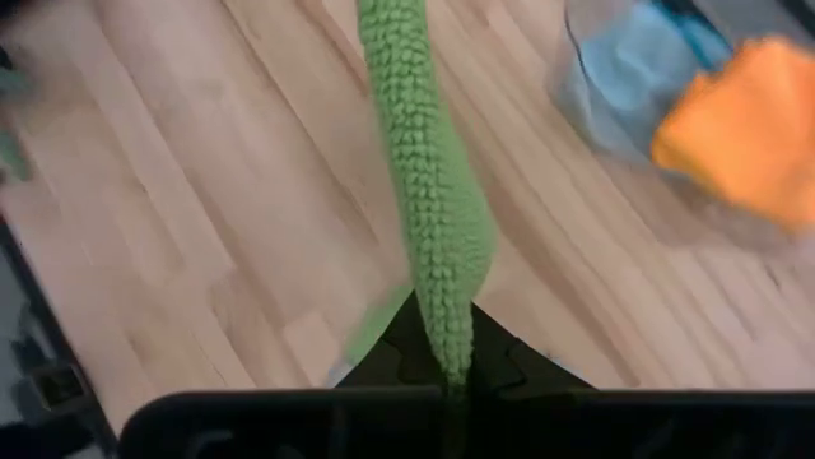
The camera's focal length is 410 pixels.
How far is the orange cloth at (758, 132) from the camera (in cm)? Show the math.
Actual size: about 13.7 cm
Edges: (725, 198), (800, 49)
Size in the image = sqrt((800 - 725)^2 + (198 - 49)^2) = 167 px
Distance = focal length * actual size / size in the image = 410 * 13.7 / 167 = 33.6 cm
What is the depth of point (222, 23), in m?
0.472
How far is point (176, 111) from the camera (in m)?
0.463
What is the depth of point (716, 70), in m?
0.379
